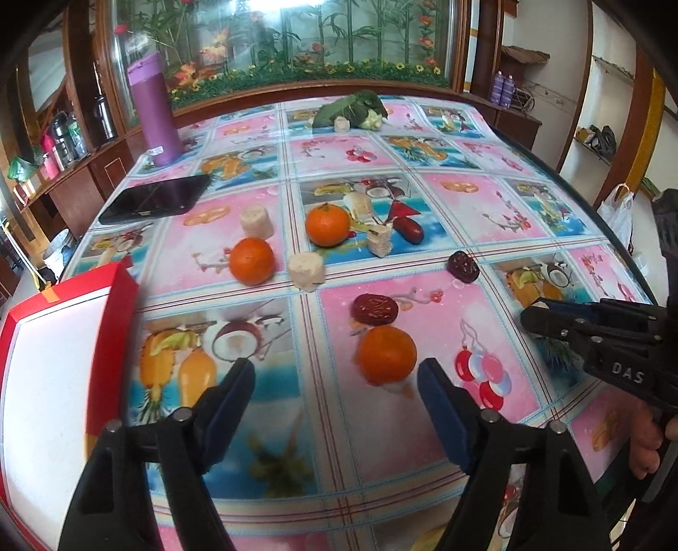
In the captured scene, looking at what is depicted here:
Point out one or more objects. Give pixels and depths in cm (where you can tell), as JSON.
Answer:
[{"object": "dark tablet", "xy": [156, 204], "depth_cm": 24.7}, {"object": "leafy green vegetable", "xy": [352, 108], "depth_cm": 36.6}, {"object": "red box", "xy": [55, 339]}, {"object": "upright purple tumbler", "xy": [154, 110], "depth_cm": 27.4}, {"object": "table", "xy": [487, 220], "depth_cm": 23.3}]

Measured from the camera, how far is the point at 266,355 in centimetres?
15.1

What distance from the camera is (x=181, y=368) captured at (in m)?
0.14

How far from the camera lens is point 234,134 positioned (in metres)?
0.40

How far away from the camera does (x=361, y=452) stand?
0.380 ft

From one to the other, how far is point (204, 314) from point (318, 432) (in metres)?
0.11

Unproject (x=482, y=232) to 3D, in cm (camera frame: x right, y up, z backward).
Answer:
(14.5, 5.9, -22.2)

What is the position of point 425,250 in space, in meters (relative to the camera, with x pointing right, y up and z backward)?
(0.074, 0.035, -0.204)

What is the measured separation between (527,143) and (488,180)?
59.31 inches

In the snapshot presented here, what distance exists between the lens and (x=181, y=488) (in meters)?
0.04

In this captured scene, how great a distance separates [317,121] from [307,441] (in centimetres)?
46.0

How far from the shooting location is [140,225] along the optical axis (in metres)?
0.24

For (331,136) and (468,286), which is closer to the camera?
(468,286)

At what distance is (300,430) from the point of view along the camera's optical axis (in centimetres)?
12.3

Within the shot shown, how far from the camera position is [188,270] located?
196 millimetres

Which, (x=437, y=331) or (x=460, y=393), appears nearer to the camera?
(x=460, y=393)

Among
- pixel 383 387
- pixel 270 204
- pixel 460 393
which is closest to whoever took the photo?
pixel 460 393

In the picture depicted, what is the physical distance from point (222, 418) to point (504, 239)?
0.882ft
